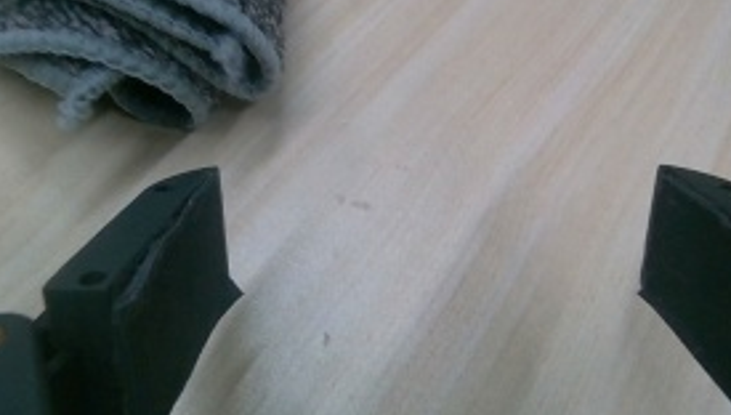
1. From this vantage point, how far off is point x=506, y=349 (mm)?
Its depth is about 123mm.
2. Identify whichever of point x=610, y=65 and point x=325, y=344 lies farther from the camera.
Point x=610, y=65, by depth.
3. is the camera less than 160mm away from point x=676, y=240
Yes
